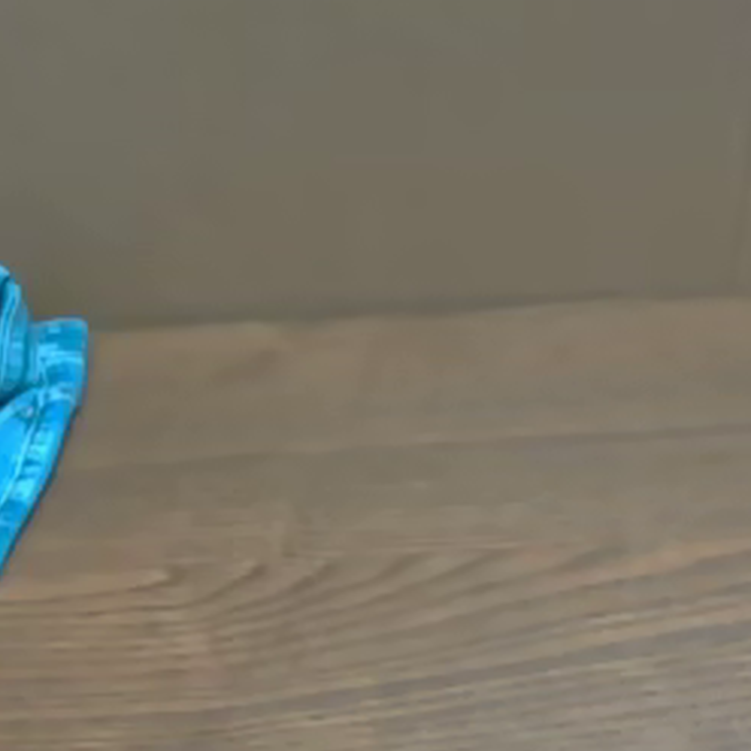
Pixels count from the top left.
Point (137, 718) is 0.000m above the work surface.
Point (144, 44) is 0.167m above the work surface.
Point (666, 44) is 0.146m above the work surface.
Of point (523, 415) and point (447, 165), point (523, 415) is lower.
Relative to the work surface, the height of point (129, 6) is 0.187m.
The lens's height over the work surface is 0.246m.
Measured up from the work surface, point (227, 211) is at 0.070m.
